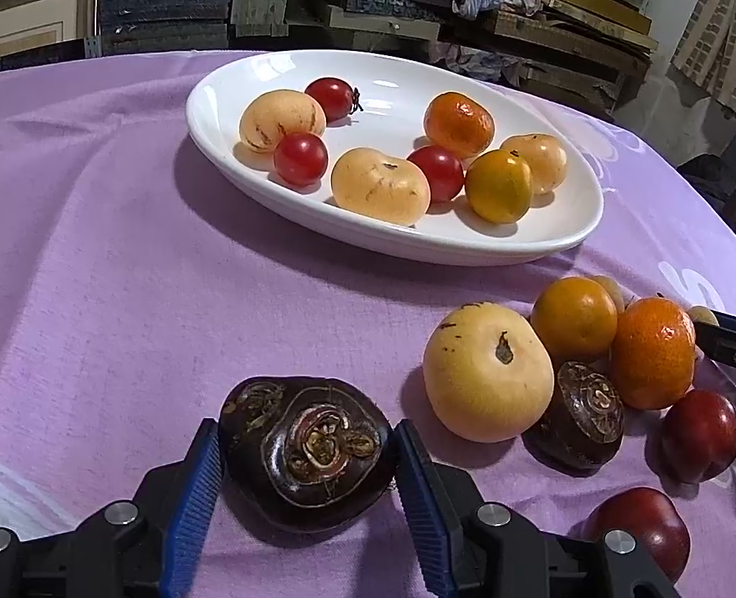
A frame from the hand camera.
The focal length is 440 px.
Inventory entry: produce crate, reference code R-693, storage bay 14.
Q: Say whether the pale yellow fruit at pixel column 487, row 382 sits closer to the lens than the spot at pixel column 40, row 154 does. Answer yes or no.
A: yes
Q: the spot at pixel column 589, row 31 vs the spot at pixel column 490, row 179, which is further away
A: the spot at pixel column 589, row 31
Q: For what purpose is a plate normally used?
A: A plate is normally used for holding or serving food.
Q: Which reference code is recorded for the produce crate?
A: R-693
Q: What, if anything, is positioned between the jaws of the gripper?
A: The gripper is holding a dark brown, glossy, rounded object resembling a water chestnut.
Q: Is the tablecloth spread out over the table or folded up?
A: Spread out over the table
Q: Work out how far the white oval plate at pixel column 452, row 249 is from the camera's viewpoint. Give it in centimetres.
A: approximately 16.7 centimeters
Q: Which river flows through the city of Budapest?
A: The Danube flows through the city of Budapest.
